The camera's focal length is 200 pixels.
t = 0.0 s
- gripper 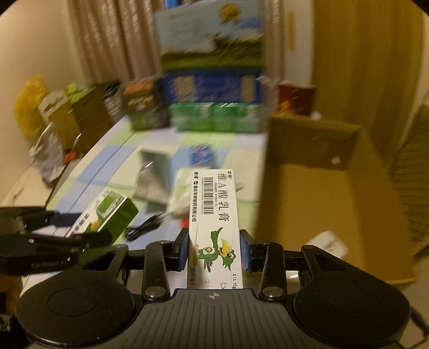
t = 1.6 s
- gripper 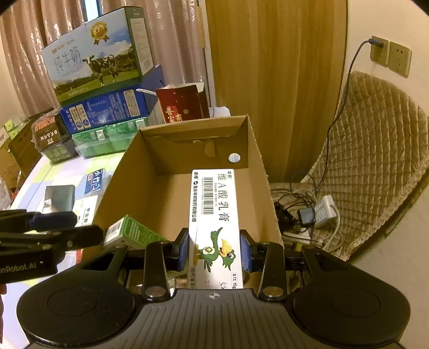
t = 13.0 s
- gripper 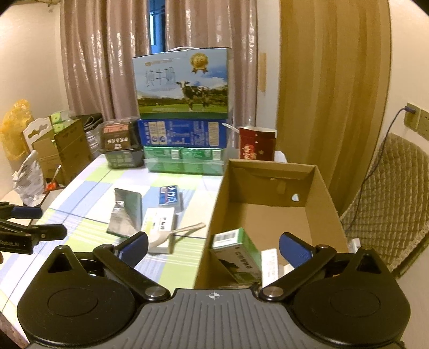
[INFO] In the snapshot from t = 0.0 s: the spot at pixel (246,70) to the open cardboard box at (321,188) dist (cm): 33.2
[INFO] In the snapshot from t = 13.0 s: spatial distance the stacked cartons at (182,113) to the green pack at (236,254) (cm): 41.8
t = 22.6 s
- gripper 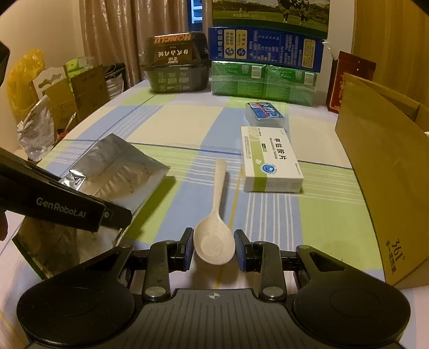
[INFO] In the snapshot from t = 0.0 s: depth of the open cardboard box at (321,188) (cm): 39.8
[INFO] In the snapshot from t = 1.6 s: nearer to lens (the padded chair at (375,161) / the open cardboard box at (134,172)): open cardboard box
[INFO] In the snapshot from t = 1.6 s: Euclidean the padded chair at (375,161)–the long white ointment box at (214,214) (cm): 55.6
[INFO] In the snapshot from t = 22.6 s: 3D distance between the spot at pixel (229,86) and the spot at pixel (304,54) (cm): 20.9
